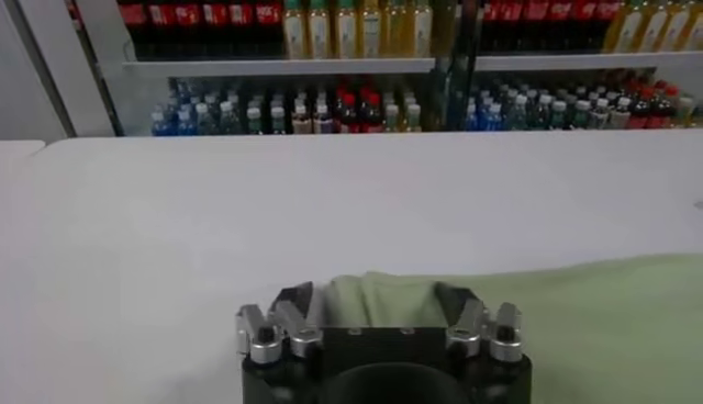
Query: What distance is the surface at (101,258) from the camera at, in mm?
Result: Approximately 257 millimetres.
Query: Out of the surface at (176,212) and the surface at (367,93), which is closer in?
Result: The surface at (176,212).
Query: what is the distance from camera to the surface at (488,30) minus the distance to the surface at (121,210)
Use mm.
Result: Approximately 744 millimetres.
Query: Is the camera more than 500 millimetres away from the surface at (524,335)? Answer yes or no.
Result: No.
Query: Tell me the distance from the viewpoint to the surface at (390,20). Use mm.
Result: Approximately 1022 millimetres.
